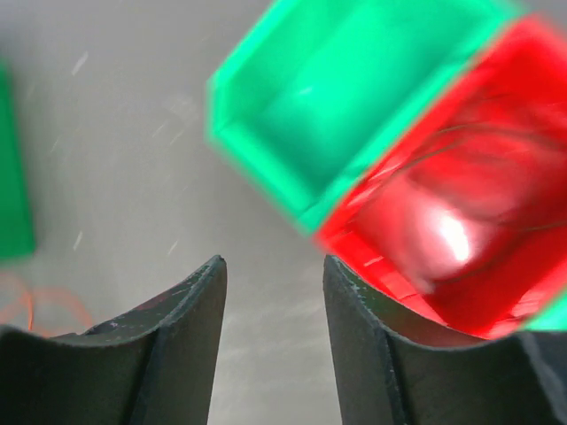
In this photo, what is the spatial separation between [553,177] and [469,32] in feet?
0.40

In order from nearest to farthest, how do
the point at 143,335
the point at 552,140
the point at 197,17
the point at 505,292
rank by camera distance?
1. the point at 143,335
2. the point at 505,292
3. the point at 552,140
4. the point at 197,17

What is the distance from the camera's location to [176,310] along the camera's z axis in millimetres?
86

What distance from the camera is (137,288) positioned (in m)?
0.34

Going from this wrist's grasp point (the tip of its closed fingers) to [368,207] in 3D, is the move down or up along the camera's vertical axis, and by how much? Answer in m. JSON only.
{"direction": "up", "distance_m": 0.026}

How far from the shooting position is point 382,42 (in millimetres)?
281

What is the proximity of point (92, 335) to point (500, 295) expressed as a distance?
232 mm

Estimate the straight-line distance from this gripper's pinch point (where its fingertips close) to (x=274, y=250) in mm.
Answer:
158

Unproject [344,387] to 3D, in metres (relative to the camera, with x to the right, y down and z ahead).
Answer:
(0.018, 0.052, 0.104)

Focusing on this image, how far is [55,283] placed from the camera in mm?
369

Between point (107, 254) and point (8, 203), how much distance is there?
0.11m

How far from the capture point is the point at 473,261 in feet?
0.86

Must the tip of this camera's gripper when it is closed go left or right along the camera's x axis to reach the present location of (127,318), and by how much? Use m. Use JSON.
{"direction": "left", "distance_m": 0.033}

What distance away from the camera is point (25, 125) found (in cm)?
38.0

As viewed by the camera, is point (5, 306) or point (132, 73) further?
point (5, 306)

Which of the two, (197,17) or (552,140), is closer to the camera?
(552,140)

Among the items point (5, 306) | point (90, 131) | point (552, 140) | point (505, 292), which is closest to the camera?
point (505, 292)

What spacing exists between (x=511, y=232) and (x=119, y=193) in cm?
35.0

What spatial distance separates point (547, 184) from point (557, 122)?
45mm

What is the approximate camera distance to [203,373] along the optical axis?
102 mm

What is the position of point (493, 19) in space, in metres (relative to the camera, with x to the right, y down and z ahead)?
(0.118, -0.110, 0.193)

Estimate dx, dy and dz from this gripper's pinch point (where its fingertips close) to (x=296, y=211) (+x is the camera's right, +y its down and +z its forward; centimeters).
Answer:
(1.4, -2.3, 11.7)

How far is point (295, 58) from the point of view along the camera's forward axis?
27.6 cm

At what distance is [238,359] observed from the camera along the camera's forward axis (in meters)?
0.32

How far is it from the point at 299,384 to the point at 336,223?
0.15 metres

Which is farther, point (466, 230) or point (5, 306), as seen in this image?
point (5, 306)

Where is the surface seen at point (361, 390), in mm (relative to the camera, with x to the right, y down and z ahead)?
(19, 42, 83)
